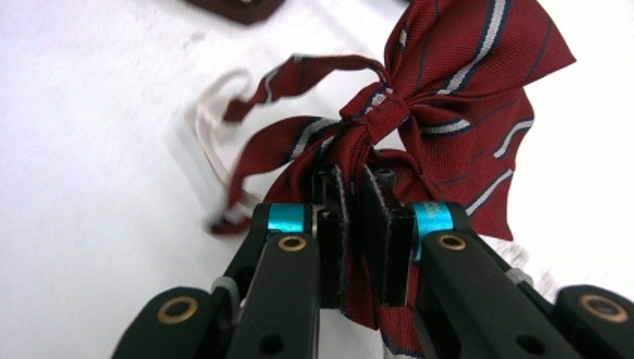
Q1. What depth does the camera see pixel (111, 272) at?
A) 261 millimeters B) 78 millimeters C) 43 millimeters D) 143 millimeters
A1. D) 143 millimeters

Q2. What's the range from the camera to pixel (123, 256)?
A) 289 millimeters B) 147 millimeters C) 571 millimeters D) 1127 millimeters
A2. B) 147 millimeters

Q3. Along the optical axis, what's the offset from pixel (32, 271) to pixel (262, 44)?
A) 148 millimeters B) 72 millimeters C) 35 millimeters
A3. B) 72 millimeters

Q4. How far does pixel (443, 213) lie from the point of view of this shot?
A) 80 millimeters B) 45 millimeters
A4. A) 80 millimeters

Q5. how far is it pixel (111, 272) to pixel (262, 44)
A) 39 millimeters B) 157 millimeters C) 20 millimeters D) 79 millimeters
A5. B) 157 millimeters

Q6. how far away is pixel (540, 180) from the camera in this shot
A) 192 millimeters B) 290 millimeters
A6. A) 192 millimeters

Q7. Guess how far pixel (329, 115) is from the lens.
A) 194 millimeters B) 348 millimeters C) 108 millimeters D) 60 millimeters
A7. A) 194 millimeters

